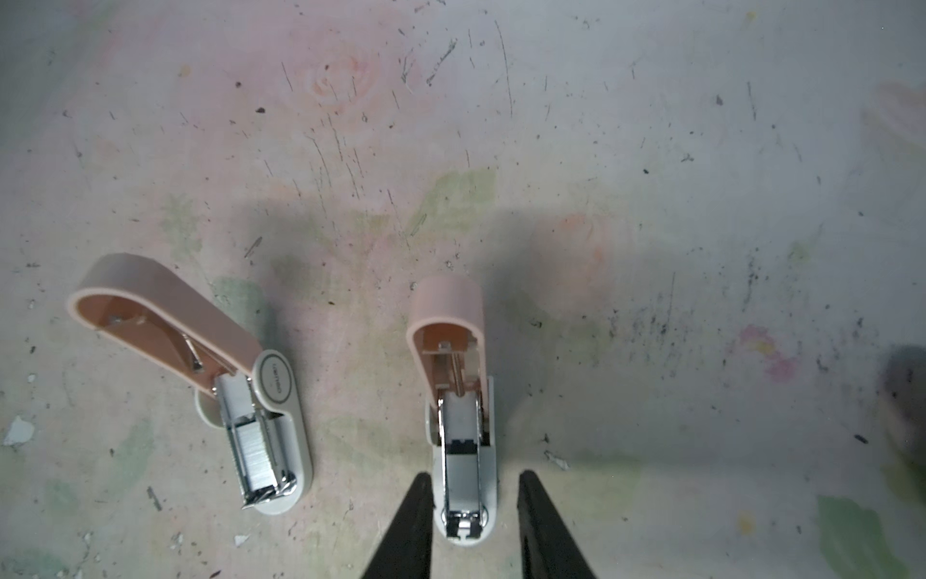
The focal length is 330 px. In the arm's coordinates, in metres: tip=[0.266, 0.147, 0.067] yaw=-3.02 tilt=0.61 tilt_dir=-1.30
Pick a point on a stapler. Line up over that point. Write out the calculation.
Stapler: pixel (461, 410)
Going straight down, the gripper lands at: (476, 450)
Gap right in the picture: about -0.006 m
Gap up in the picture: about 0.014 m
Picture right, in the arm's axes = (cos(yaw), sin(yaw)) = (cos(-3.02), sin(-3.02)) = (-0.993, -0.121)
Picture up, in the arm's axes = (-sin(yaw), cos(yaw)) = (0.121, -0.993)
Move = gap right * picture right + gap up * picture up = -0.006 * (-0.993, -0.121) + 0.014 * (0.121, -0.993) = (0.008, -0.013) m
New position = tip + move = (0.266, 0.147) + (0.008, -0.013) = (0.274, 0.134) m
Distance to move = sqrt(0.008^2 + (-0.013)^2) = 0.015 m
Already lined up (within 0.02 m)? 0.015 < 0.02, so yes
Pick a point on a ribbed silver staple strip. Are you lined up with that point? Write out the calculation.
Ribbed silver staple strip: pixel (255, 451)
Going straight down, the gripper lands at: (476, 450)
Gap right in the picture: about -0.095 m
Gap up in the picture: about -0.002 m
Picture right, in the arm's axes = (cos(yaw), sin(yaw)) = (cos(-3.02), sin(-3.02)) = (-0.993, -0.121)
Picture up, in the arm's axes = (-sin(yaw), cos(yaw)) = (0.121, -0.993)
Move = gap right * picture right + gap up * picture up = -0.095 * (-0.993, -0.121) + (-0.002) * (0.121, -0.993) = (0.094, 0.013) m
New position = tip + move = (0.266, 0.147) + (0.094, 0.013) = (0.360, 0.160) m
Distance to move = sqrt(0.094^2 + 0.013^2) = 0.095 m
Lined up (within 0.02 m)? 0.095 >= 0.02, so no
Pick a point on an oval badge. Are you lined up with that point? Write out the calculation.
Oval badge: pixel (274, 383)
Going straight down, the gripper lands at: (476, 450)
Gap right in the picture: about -0.088 m
Gap up in the picture: about 0.024 m
Picture right, in the arm's axes = (cos(yaw), sin(yaw)) = (cos(-3.02), sin(-3.02)) = (-0.993, -0.121)
Picture up, in the arm's axes = (-sin(yaw), cos(yaw)) = (0.121, -0.993)
Move = gap right * picture right + gap up * picture up = -0.088 * (-0.993, -0.121) + 0.024 * (0.121, -0.993) = (0.090, -0.013) m
New position = tip + move = (0.266, 0.147) + (0.090, -0.013) = (0.356, 0.134) m
Distance to move = sqrt(0.090^2 + (-0.013)^2) = 0.091 m
Lined up (within 0.02 m)? 0.091 >= 0.02, so no
